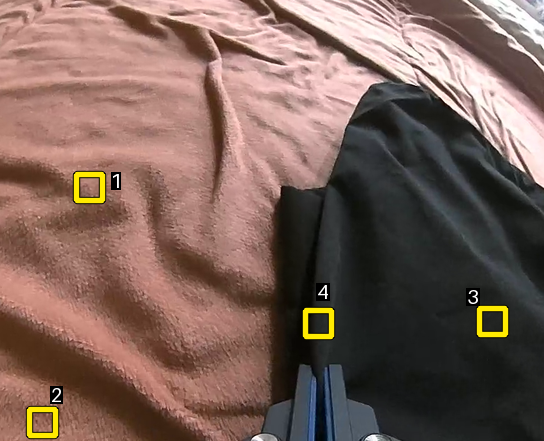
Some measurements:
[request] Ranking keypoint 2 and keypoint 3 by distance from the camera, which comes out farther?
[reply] Keypoint 3
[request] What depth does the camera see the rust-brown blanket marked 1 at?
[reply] 6.0 inches
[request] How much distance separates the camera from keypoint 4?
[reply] 5.2 inches
